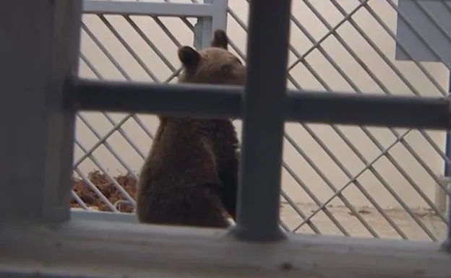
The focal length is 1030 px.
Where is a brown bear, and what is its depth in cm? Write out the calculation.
Position in the image: (194, 152)
Opposite edges: (178, 224), (220, 29)
Size in the image = √((220 − 178)² + (224 − 29)²) = 199 px
Physical size ≈ 88.0 cm
Distance from the camera = focal length × physical size ÷ size in the image = 1030 × 88.0 ÷ 199 = 455.5 cm
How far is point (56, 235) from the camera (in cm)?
257.3
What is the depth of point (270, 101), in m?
2.52
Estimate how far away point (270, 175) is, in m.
2.54
